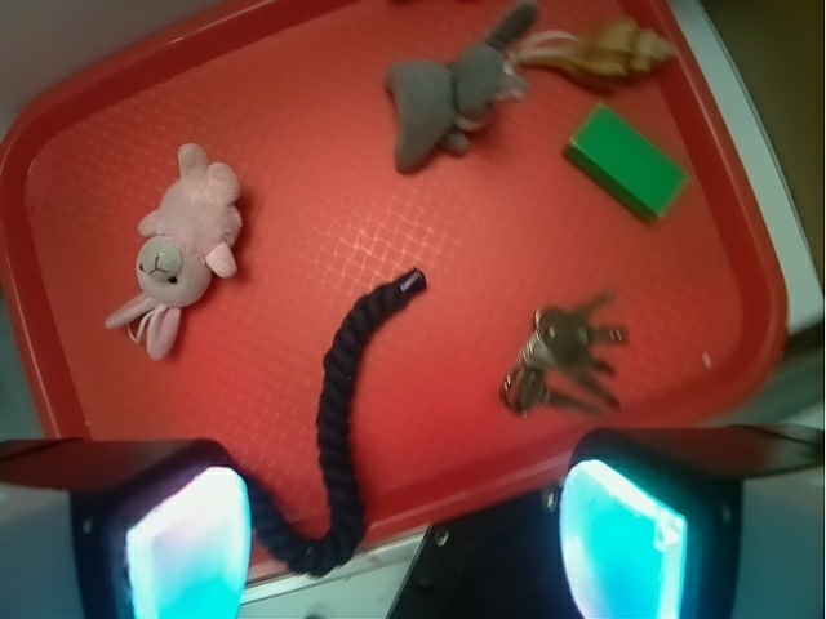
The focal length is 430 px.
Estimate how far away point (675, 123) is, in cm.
23.3
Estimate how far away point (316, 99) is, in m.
0.241
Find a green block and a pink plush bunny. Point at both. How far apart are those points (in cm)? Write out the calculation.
Green block: pixel (607, 148), depth ≈ 22.1 cm
Pink plush bunny: pixel (194, 228), depth ≈ 21.2 cm
Offset in the image plane ≈ 22.0 cm
Depth offset = 22.1 - 21.2 = 0.9 cm
Distance = √(offset in the image plane² + depth offset²) = √(22.0² + 0.9²) = 22.0 cm
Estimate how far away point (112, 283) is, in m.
0.244
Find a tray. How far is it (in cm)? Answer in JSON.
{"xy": [271, 84], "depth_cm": 24.3}
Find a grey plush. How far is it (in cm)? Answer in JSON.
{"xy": [445, 102], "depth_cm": 20.7}
